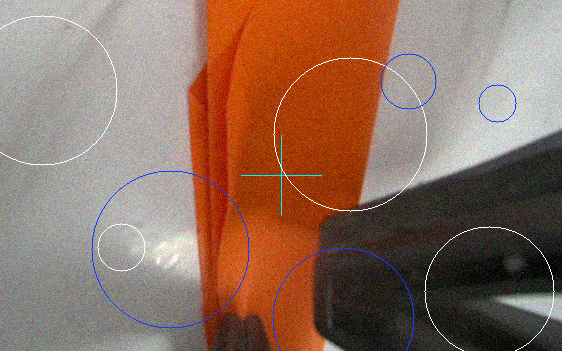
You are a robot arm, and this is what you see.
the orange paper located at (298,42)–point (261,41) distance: 11 mm.
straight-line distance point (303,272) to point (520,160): 56 mm.
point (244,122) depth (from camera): 92 mm.
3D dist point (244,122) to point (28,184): 46 mm.
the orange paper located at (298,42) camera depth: 96 mm.
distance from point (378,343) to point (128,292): 50 mm.
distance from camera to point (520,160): 80 mm.
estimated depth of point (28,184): 68 mm.
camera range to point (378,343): 78 mm.
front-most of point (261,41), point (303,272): Point (261,41).
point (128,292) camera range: 85 mm.
